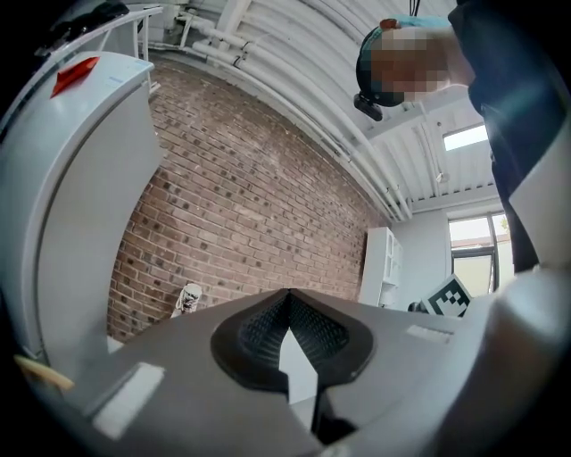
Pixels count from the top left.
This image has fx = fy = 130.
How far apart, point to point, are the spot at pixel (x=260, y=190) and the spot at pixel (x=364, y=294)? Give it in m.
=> 1.533 meters
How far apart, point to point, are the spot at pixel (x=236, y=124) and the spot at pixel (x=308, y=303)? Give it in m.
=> 1.192 meters
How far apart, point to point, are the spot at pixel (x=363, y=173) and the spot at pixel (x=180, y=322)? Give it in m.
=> 1.951 meters
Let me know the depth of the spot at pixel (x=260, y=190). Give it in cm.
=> 91.1 centimeters
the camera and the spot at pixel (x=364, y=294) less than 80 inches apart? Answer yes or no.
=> yes
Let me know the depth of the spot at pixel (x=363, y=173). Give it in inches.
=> 60.3 inches
